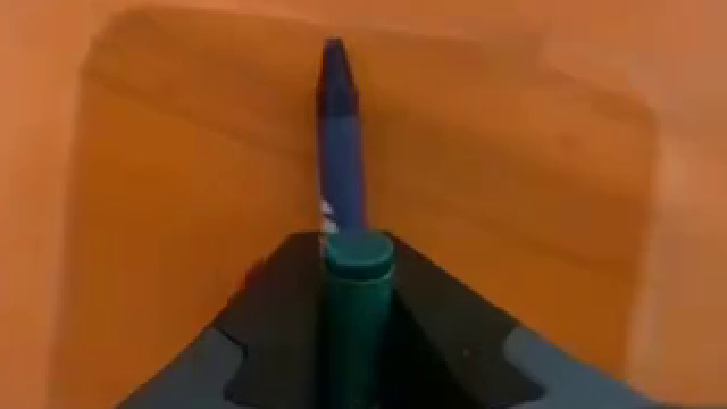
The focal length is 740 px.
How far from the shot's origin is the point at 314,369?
7.6 centimetres

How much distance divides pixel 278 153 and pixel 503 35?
4.6cm

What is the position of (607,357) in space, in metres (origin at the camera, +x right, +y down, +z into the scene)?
(0.044, 0.027, 0.143)

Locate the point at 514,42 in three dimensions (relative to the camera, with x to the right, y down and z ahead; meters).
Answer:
(0.027, -0.029, 0.135)

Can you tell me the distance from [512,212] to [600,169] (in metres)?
0.017

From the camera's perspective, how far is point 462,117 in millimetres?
136

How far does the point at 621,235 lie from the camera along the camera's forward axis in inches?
5.51

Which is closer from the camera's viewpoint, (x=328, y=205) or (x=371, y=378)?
(x=371, y=378)

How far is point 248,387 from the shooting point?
0.063 metres

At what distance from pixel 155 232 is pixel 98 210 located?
0.039ft

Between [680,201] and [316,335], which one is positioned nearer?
[316,335]

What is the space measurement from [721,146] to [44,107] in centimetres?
12.4

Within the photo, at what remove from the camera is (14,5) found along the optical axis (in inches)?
5.14

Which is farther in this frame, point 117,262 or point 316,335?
point 117,262

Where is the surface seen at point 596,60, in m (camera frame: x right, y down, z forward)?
(0.041, -0.026, 0.136)

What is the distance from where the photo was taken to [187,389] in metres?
0.062

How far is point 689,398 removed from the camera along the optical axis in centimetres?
14.5

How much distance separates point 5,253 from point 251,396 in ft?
0.315

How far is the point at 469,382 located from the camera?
0.068m

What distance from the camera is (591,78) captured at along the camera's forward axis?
5.35 inches

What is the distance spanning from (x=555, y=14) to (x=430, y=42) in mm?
23
